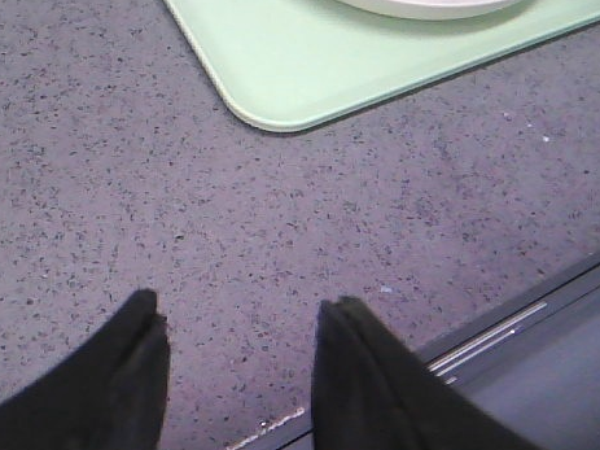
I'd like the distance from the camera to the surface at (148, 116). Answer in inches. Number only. 13.3
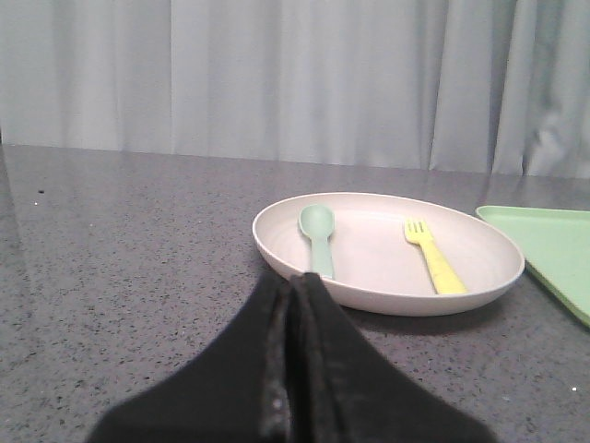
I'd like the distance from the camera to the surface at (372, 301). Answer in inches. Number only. 11.6
